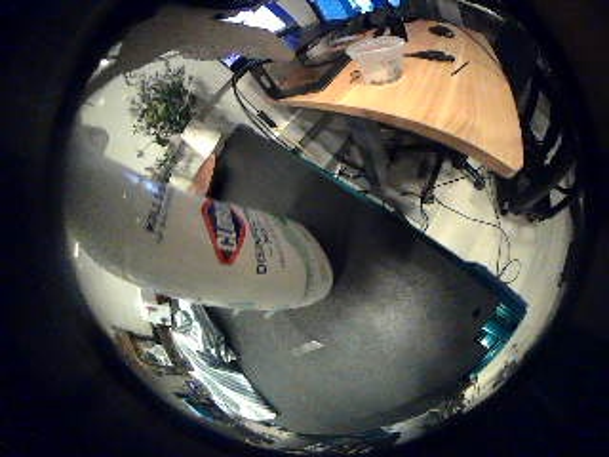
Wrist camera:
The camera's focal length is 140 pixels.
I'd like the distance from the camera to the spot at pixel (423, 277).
Roughly 3.9 in.
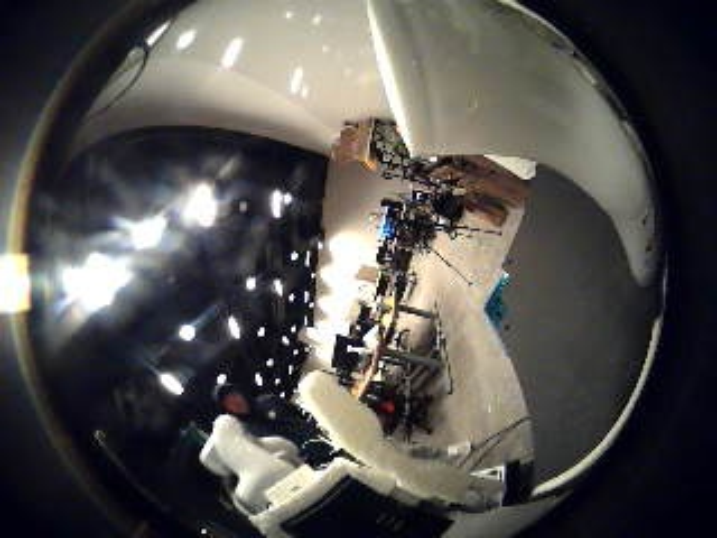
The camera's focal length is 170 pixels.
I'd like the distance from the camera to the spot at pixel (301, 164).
Roughly 176.3 in.
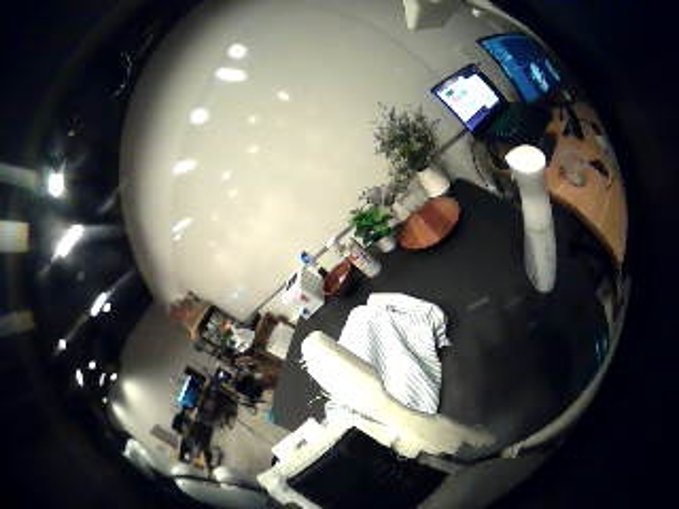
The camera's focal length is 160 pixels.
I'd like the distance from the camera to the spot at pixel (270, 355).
Roughly 47.8 in.
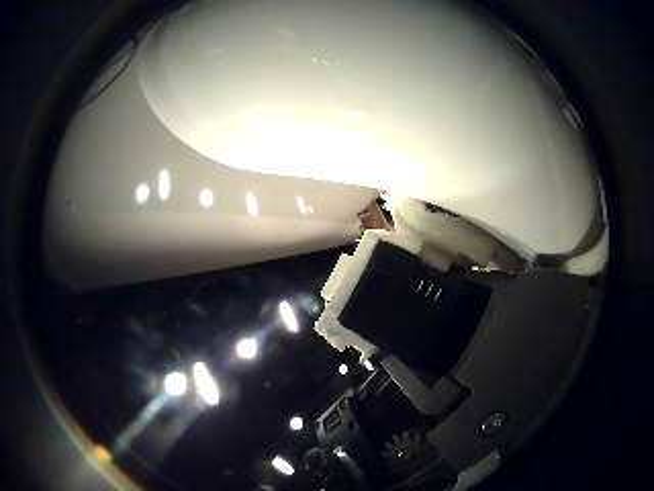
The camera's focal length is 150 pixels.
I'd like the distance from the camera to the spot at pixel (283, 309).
Roughly 108.8 in.
